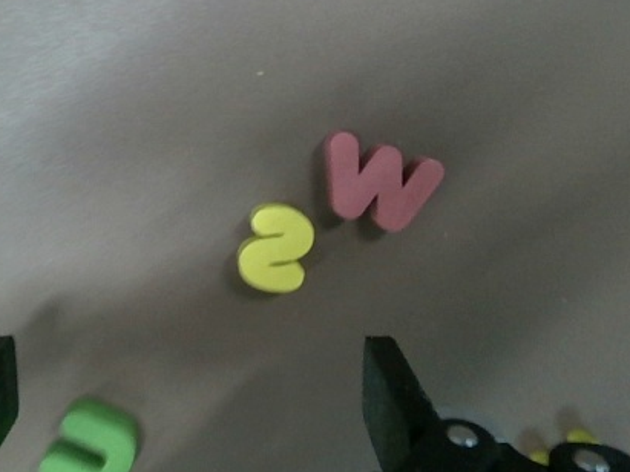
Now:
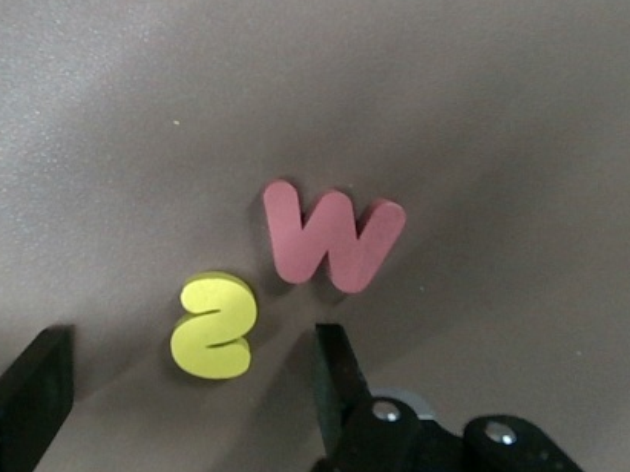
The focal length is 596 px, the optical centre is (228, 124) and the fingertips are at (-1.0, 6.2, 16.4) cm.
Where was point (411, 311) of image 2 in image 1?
[438, 252]
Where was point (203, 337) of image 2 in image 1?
[267, 255]
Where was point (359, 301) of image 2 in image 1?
[396, 239]
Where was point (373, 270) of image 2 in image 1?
[412, 214]
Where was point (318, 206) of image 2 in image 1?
[373, 156]
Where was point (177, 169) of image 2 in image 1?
[254, 113]
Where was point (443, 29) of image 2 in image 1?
[492, 19]
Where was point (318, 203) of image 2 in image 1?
[373, 154]
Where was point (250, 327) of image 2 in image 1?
[307, 251]
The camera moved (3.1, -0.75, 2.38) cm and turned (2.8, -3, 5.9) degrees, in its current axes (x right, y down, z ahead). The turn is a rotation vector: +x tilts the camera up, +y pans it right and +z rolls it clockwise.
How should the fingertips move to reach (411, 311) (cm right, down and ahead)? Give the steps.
Match in image 1: (438, 252)
Lens distortion: small
Corrected for the turn = (438, 252) rotated by (-2.8, 3, -5.9) degrees = (490, 261)
Shift in x = 490 − 411 = 79 px
Pixels from centre = 490 − 228 = 262 px
Depth = (focal length × move right − pixels from centre × move ahead) / shift = (596 × 3.1 − 262 × 2.38) / 79 = (1847.6 − 623.56) / 79 = 1224.04 / 79 = 15.5 cm
Right of the camera = (x − centre x) × depth / focal length = (411 − 228) × 15.5 / 596 = 4.8 cm
Down from the camera = (y − centre y) × depth / focal length = (311 − 124) × 15.5 / 596 = 4.9 cm
Offset = (right, down, depth) − fingertips = (4.8, 4.9, 15.5) − (-1.0, 6.2, 16.4) = (5.8, -1.3, -0.9) cm
Would the fingertips close on that exact spot? no
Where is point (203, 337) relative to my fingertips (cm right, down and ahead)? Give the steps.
Match in image 1: (267, 255)
Lens distortion: small
Corrected for the turn = (267, 255) rotated by (-2.8, 3, -5.9) degrees = (314, 280)
Shift in x = 314 − 203 = 111 px
Pixels from centre = 314 − 228 = 86 px
Depth = (focal length × move right − pixels from centre × move ahead) / shift = (596 × 3.1 − 86 × 2.38) / 111 = (1847.6 − 204.68) / 111 = 1642.92 / 111 = 14.8 cm
Right of the camera = (x − centre x) × depth / focal length = (203 − 228) × 14.8 / 596 = -0.6 cm
Down from the camera = (y − centre y) × depth / focal length = (337 − 124) × 14.8 / 596 = 5.3 cm
Offset = (right, down, depth) − fingertips = (-0.6, 5.3, 14.8) − (-1.0, 6.2, 16.4) = (0.4, -0.9, -1.6) cm
Would the fingertips close on that exact spot? maybe
